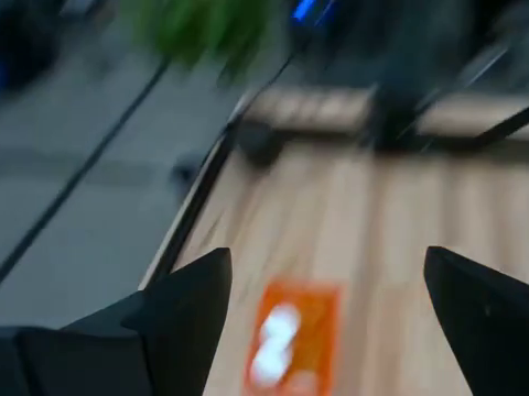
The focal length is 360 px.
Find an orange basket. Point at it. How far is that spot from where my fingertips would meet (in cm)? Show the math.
Where the fingertips would meet: pixel (332, 263), depth: about 11.0 cm
Orange basket: pixel (308, 380), depth: about 48.0 cm
Ahead = object depth - fingertip depth = 48.0 - 11.0 = 37.0 cm
Right of the fingertips: about 0.2 cm
Down from the fingertips: about 22.3 cm
Total distance = sqrt(ahead^2 + right^2 + down^2) = sqrt(37.0^2 + 0.2^2 + 22.3^2) = 43.2 cm
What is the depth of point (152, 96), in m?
2.370
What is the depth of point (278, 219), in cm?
65.6
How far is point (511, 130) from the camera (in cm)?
66.2
